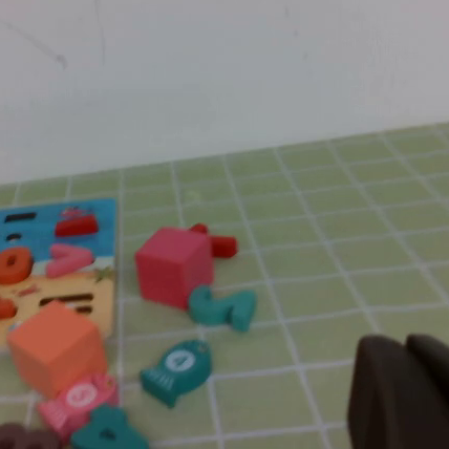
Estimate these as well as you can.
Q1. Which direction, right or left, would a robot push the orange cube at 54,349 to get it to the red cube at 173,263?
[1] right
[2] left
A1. [1] right

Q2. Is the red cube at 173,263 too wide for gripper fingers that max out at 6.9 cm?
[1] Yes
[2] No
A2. [2] No

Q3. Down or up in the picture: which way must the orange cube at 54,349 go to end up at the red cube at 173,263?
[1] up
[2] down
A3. [1] up

